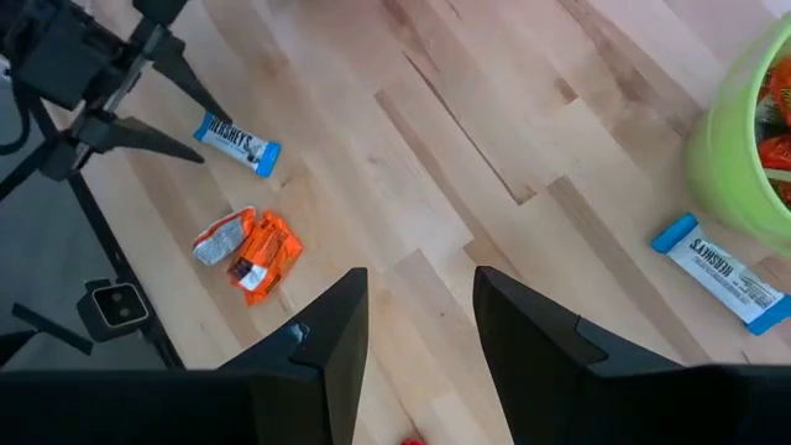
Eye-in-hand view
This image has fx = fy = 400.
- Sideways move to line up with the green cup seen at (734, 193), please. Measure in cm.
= right: 17.1
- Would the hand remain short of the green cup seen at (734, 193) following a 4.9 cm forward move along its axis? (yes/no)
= yes
